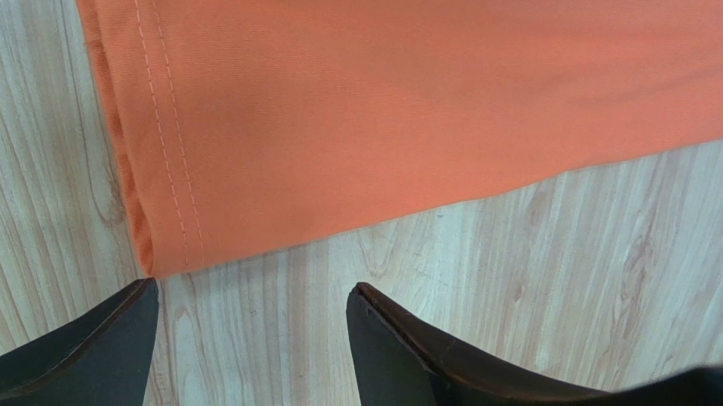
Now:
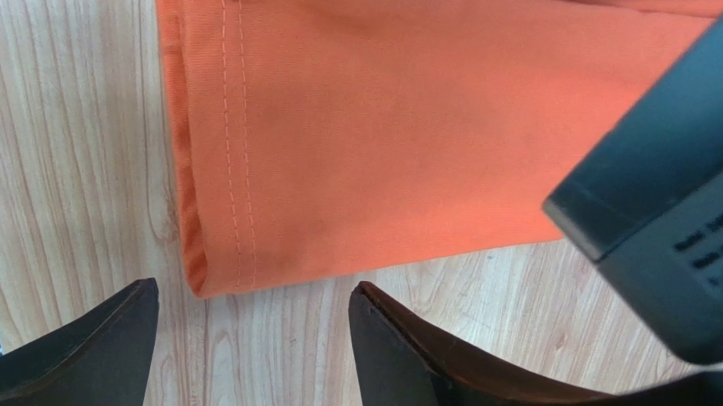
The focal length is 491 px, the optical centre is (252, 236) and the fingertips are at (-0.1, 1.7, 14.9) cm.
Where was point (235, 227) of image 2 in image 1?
[177, 207]
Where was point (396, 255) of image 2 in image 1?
[346, 221]
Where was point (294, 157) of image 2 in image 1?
[230, 131]
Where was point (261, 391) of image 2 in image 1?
[226, 363]
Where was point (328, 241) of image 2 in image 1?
[275, 212]
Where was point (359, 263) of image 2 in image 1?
[310, 231]
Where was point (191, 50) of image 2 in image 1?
[108, 36]
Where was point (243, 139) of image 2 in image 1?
[174, 120]
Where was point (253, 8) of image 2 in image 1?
out of view
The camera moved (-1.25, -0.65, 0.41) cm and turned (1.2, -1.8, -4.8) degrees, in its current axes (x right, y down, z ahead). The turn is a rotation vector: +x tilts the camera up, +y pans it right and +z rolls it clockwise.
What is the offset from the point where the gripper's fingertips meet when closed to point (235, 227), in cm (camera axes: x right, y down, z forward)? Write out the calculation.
Same point in image 1: (177, 207)
Lens distortion: small
With the camera's turn undone = (177, 207) rotated by (-1.2, 1.8, 4.8) degrees = (195, 212)
Parallax in x = 195 - 235 = -40 px
Pixels from centre = 195 - 252 = -57 px
Depth = (focal length * move right - pixels from centre * move ahead) / parallax = (491 * (-1.25) - (-57) * 0.41) / (-40) = (-613.75 - (-23.37)) / (-40) = -590.38 / (-40) = 14.8 cm
Right of the camera = (x - centre x) * depth / focal length = (235 - 252) * 14.8 / 491 = -0.5 cm
Down from the camera = (y - centre y) * depth / focal length = (227 - 236) * 14.8 / 491 = -0.3 cm
Offset = (right, down, depth) - fingertips = (-0.5, -0.3, 14.8) - (-0.1, 1.7, 14.9) = (-0.4, -2.0, -0.1) cm
If I closed now, would that point be between the fingertips? maybe
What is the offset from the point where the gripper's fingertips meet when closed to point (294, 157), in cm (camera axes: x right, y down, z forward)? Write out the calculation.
Same point in image 1: (230, 131)
Lens distortion: small
With the camera's turn undone = (230, 131) rotated by (-1.2, 1.8, 4.8) degrees = (254, 141)
Parallax in x = 254 - 294 = -40 px
Pixels from centre = 254 - 252 = 2 px
Depth = (focal length * move right - pixels from centre * move ahead) / parallax = (491 * (-1.25) - 2 * 0.41) / (-40) = (-613.75 - 0.82) / (-40) = -614.57 / (-40) = 15.4 cm
Right of the camera = (x - centre x) * depth / focal length = (294 - 252) * 15.4 / 491 = 1.3 cm
Down from the camera = (y - centre y) * depth / focal length = (157 - 236) * 15.4 / 491 = -2.5 cm
Offset = (right, down, depth) - fingertips = (1.3, -2.5, 15.4) - (-0.1, 1.7, 14.9) = (1.4, -4.2, 0.5) cm
If I closed now, would that point be between the fingertips? no
